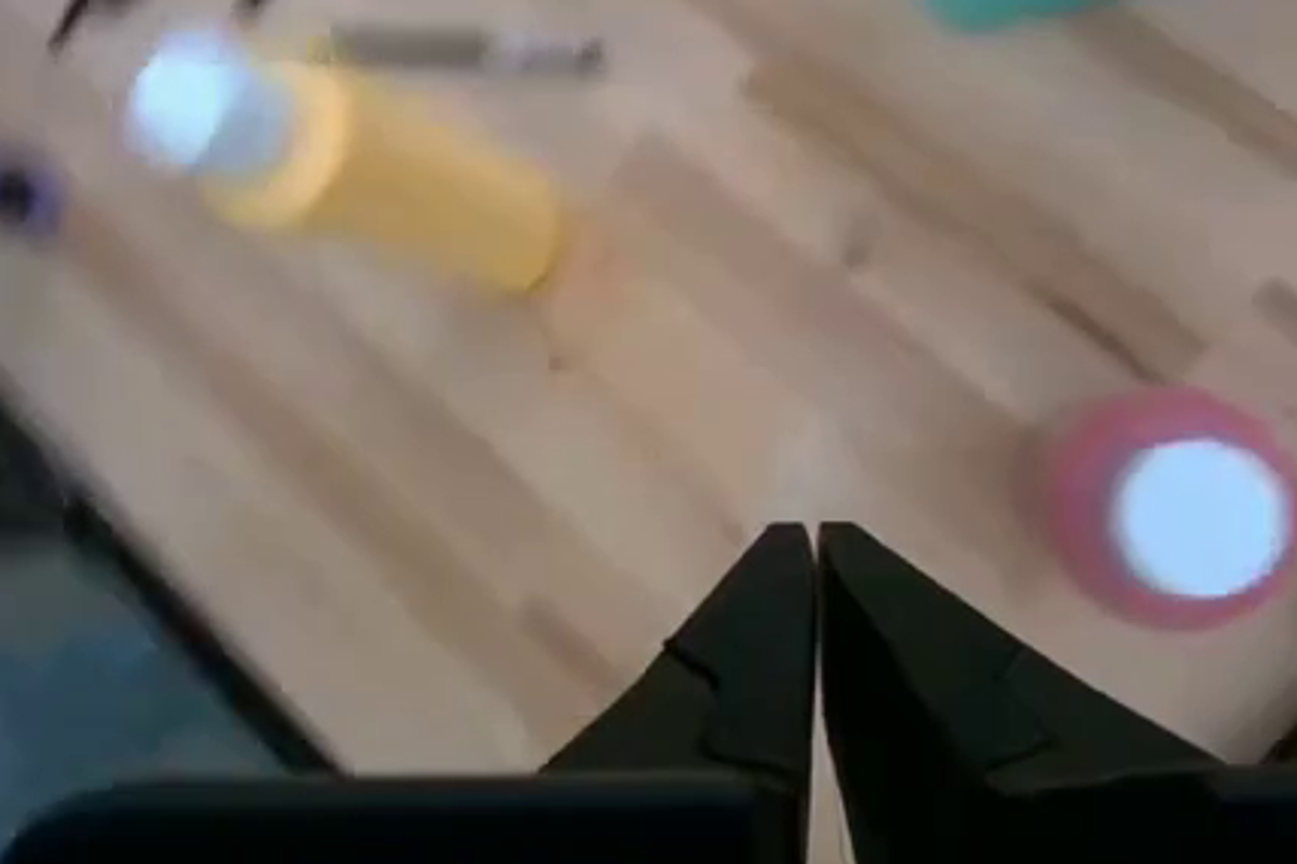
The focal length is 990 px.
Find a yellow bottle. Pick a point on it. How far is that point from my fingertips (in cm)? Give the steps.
Where the fingertips would meet: pixel (833, 574), depth ≈ 10.9 cm
Yellow bottle: pixel (313, 156), depth ≈ 24.5 cm
Forward = object depth - fingertip depth = 24.5 - 10.9 = 13.6 cm
Right of the fingertips ≈ -11.6 cm
Down from the fingertips ≈ -8.1 cm
Total distance = √(forward² + right² + down²) = √(13.6² + (-11.6)² + (-8.1)²) = 19.6 cm
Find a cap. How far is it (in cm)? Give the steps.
Position in the image: (1204, 498)
Edge pixels: (1110, 519), (1289, 519)
Size in the image = 1289 - 1110 = 179 px
Real size ≈ 2.9 cm
Depth = focal length · real size / size in the image = 990 · 2.9 / 179 = 16.0 cm
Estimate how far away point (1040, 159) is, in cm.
33.4
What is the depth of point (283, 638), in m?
0.403
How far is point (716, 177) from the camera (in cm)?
36.2
